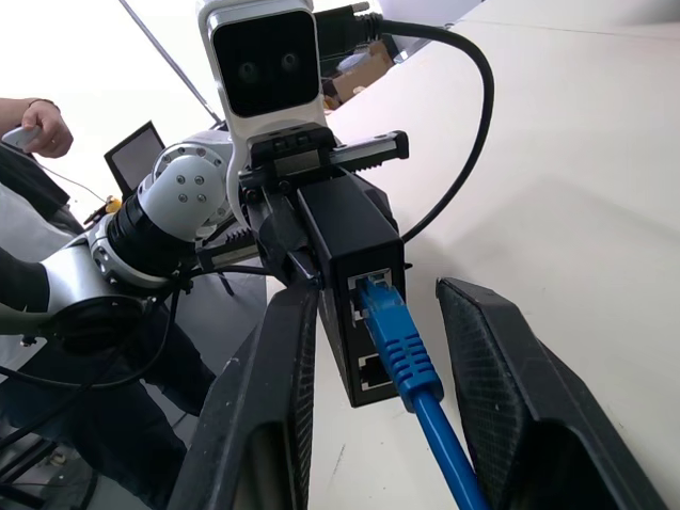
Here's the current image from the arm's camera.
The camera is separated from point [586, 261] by 9.1 inches.
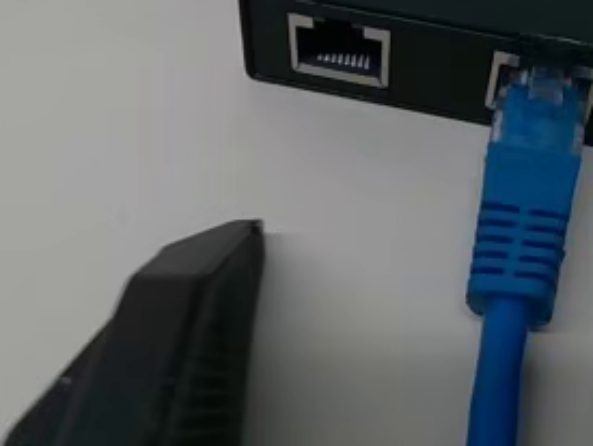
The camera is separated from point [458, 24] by 4.2 inches.
